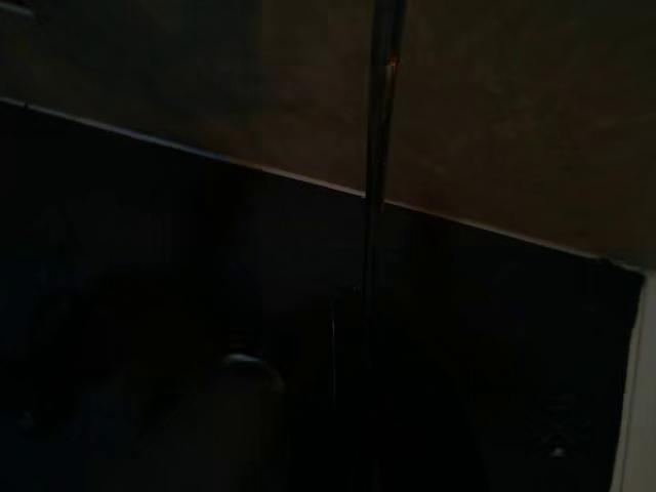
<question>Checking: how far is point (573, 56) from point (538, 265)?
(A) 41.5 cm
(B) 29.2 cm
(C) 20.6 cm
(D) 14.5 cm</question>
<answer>A</answer>
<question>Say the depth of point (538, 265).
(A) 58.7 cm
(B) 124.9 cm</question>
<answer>A</answer>
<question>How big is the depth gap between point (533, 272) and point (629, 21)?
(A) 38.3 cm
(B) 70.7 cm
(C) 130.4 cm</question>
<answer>A</answer>
